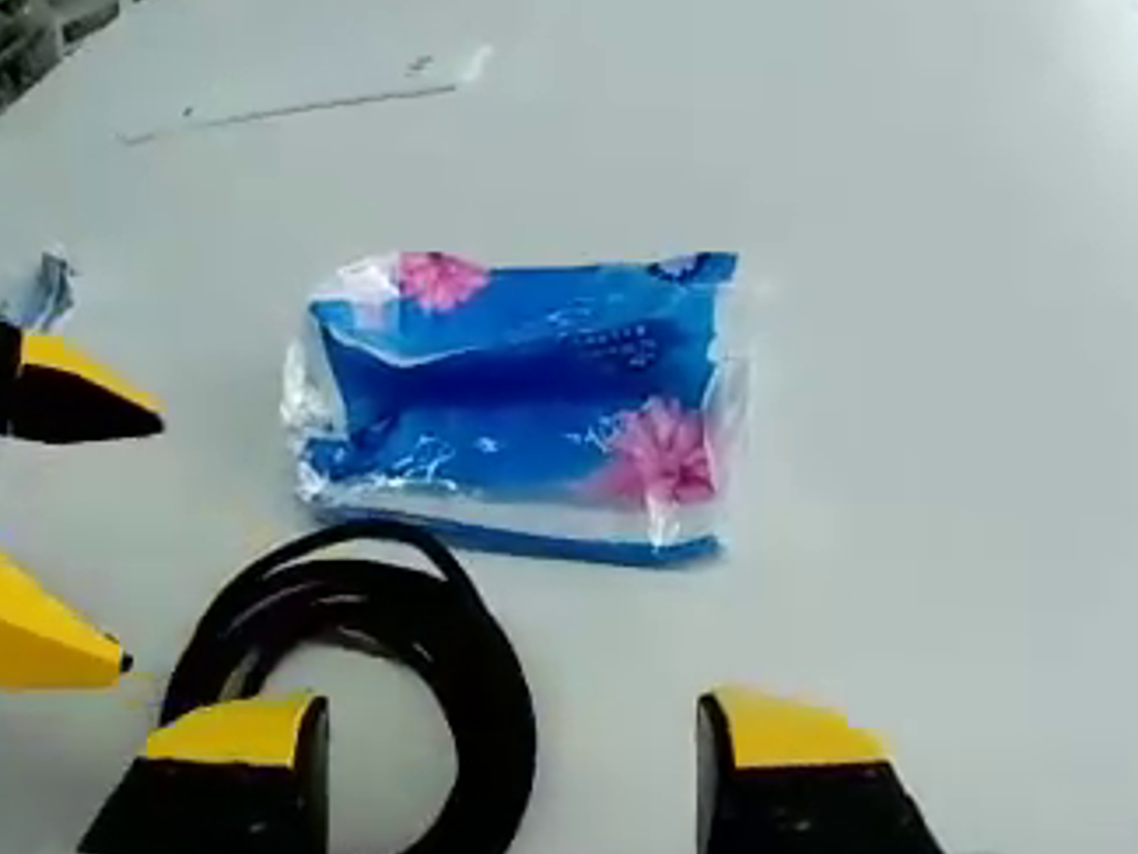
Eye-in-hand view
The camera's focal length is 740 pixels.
Input: Quick check: the tissue pack at (533, 400) wider than 9.8 centimetres?
Output: Yes.
Input: Find the distance between the tissue pack at (533, 400) and the camera. Round it.
Output: Depth: 21 centimetres.
